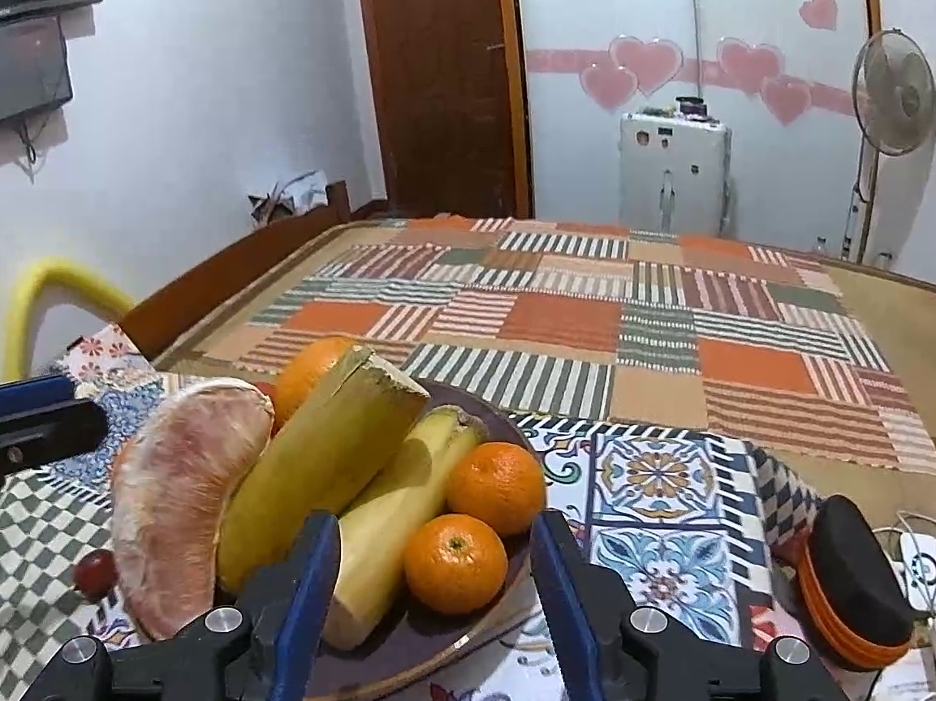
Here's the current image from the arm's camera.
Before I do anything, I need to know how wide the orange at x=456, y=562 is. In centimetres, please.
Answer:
3.4 cm.
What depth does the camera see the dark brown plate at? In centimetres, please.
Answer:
15.9 cm.
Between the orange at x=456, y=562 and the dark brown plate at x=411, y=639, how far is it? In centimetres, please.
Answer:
3.4 cm.
